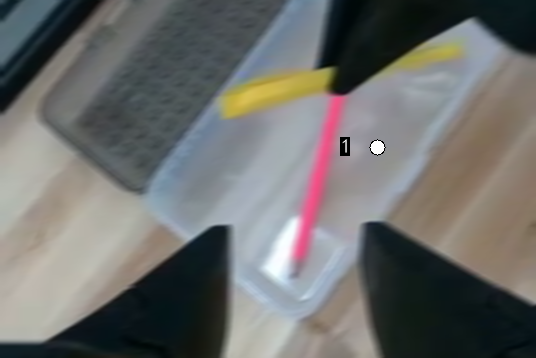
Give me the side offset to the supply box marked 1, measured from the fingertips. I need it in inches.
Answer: 2.8 in right.
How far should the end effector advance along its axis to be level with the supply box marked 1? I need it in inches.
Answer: 8.7 in.
